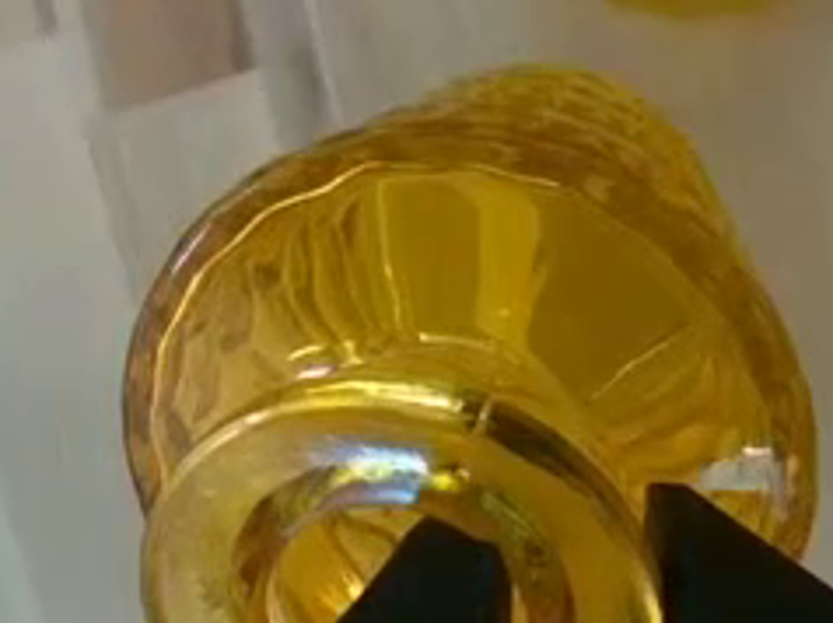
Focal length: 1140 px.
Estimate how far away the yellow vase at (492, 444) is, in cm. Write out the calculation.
Physical size ≈ 6.7 cm
Endpoints: (147, 617), (773, 304)
Size in pixels = √((773 - 147)² + (617 - 304)²) = 700 px
Depth = focal length × physical size / size in pixels = 1140 × 6.7 / 700 = 10.9 cm
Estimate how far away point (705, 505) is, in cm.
10.0
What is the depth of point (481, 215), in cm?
10.9
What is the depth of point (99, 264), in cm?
26.4
